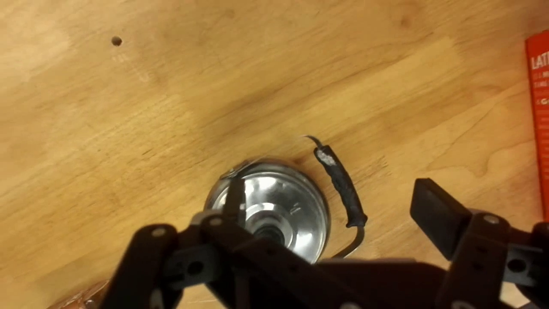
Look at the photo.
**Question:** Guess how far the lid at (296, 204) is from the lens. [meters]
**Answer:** 0.25 m

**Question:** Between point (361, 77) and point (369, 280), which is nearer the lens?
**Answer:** point (369, 280)

